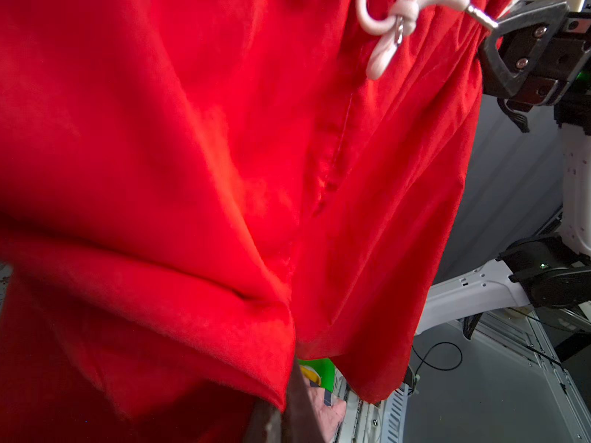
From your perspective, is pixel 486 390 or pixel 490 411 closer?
pixel 490 411

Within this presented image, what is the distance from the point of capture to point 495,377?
25.66 inches

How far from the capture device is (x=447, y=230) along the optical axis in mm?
201

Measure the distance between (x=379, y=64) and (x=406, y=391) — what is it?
2.059 feet

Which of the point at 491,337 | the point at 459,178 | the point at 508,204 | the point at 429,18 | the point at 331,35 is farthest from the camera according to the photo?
the point at 491,337

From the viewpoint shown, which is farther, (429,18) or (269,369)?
(429,18)

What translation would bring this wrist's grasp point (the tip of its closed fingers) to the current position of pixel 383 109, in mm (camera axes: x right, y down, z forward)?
(49, -102, 30)

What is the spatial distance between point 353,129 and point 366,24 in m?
0.037

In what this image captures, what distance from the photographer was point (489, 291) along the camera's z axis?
409 mm

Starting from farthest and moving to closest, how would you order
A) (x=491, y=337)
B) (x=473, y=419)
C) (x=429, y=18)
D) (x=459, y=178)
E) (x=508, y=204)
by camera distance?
1. (x=491, y=337)
2. (x=508, y=204)
3. (x=473, y=419)
4. (x=459, y=178)
5. (x=429, y=18)

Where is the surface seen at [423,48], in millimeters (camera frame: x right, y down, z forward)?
(65, -83, 132)

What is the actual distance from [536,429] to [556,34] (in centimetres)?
74.1

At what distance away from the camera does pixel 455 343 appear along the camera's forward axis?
700 mm

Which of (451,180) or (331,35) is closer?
(331,35)

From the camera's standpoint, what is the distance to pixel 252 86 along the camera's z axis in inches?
3.39

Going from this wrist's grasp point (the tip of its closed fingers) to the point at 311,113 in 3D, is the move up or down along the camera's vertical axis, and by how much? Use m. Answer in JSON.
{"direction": "up", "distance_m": 0.096}

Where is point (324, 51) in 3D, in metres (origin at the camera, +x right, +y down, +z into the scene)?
(0.011, -0.060, 0.095)

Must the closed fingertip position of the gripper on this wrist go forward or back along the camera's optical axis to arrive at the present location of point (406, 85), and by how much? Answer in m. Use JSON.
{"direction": "forward", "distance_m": 0.041}

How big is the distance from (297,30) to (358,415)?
1.872ft

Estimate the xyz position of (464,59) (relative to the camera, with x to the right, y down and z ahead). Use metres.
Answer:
(0.098, -0.088, 0.151)

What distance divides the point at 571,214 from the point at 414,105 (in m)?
0.354

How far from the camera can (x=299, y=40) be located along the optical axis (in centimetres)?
8.9

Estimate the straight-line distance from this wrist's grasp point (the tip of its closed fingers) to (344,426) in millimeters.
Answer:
473

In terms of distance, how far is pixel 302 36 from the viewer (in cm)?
8.9

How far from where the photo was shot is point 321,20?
0.089 meters

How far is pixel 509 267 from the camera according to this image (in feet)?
1.350

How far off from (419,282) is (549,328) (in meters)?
1.134
